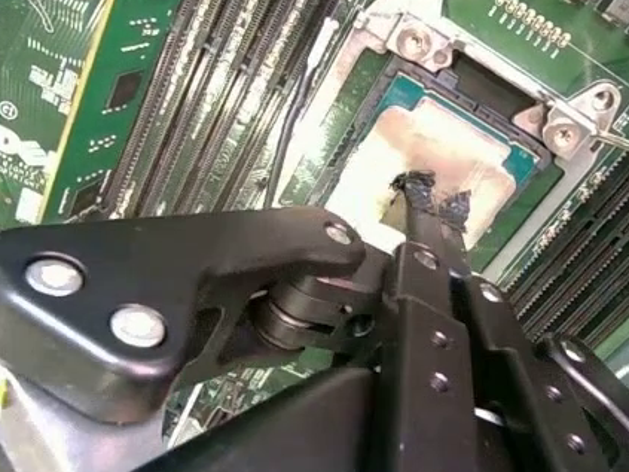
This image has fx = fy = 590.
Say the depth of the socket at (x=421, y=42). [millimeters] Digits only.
145

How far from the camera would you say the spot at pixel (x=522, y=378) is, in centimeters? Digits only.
9.2

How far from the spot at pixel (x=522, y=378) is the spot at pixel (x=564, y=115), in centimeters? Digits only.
8.6

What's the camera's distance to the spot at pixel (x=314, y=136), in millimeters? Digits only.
165

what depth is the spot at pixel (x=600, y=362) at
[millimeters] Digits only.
114

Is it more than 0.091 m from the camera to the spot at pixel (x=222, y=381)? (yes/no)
Yes

